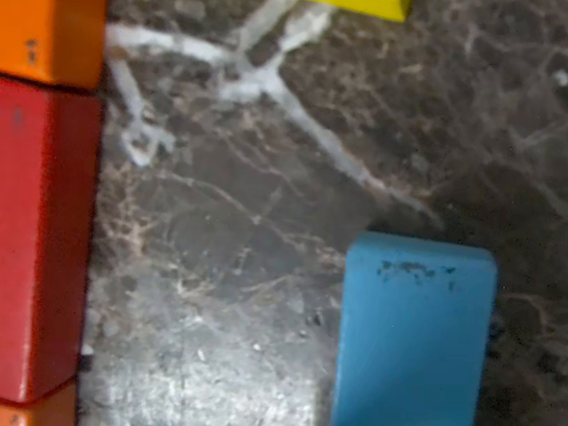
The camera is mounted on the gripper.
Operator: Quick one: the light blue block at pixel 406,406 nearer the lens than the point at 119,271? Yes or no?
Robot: yes
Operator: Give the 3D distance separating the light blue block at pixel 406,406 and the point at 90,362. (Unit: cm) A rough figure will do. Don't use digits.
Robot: eight centimetres
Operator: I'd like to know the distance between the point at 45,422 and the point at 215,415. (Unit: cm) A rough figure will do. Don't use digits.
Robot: four centimetres
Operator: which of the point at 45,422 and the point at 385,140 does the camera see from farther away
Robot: the point at 45,422
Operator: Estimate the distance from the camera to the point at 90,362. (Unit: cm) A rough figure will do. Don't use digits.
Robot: thirteen centimetres
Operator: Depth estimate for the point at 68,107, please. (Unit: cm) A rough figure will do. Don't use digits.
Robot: eleven centimetres
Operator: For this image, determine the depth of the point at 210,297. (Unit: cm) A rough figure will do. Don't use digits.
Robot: eleven centimetres
